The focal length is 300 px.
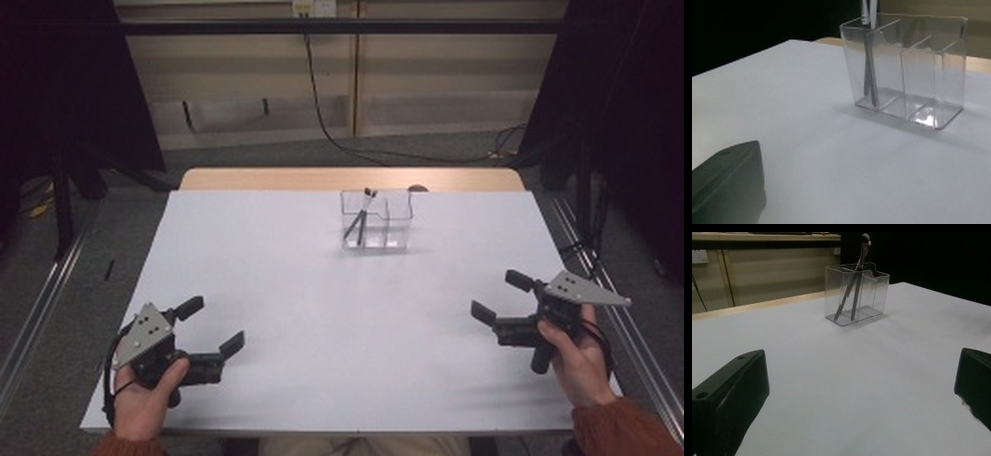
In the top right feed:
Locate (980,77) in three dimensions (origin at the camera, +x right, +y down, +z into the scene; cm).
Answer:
(18.9, -4.8, 38.7)

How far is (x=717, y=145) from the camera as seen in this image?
1.174 feet

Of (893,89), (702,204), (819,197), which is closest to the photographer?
(702,204)

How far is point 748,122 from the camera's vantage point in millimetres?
396

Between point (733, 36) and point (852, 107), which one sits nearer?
point (852, 107)

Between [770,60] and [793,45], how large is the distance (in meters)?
0.09

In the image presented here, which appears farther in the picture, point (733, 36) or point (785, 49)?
point (733, 36)

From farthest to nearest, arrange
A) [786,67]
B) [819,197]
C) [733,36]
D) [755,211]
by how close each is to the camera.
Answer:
[733,36] > [786,67] > [819,197] > [755,211]

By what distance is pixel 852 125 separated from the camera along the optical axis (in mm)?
343

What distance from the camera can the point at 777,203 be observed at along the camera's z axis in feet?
0.84

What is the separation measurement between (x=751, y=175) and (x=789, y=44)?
64.2 centimetres

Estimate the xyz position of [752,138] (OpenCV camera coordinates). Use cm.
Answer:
(-10.1, 3.2, 35.7)

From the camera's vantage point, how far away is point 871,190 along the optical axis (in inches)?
9.63

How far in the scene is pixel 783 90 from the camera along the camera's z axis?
0.47m

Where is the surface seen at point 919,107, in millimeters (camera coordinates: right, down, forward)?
(81, -5, 303)

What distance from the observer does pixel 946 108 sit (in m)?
0.29

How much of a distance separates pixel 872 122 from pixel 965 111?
106mm

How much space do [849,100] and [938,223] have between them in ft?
0.74

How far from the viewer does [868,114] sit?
356 mm

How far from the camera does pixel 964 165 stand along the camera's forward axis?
24.6 centimetres

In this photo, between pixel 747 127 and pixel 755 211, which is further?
pixel 747 127

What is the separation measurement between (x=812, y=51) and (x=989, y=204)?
48.3 cm

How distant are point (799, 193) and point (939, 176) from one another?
0.401 feet
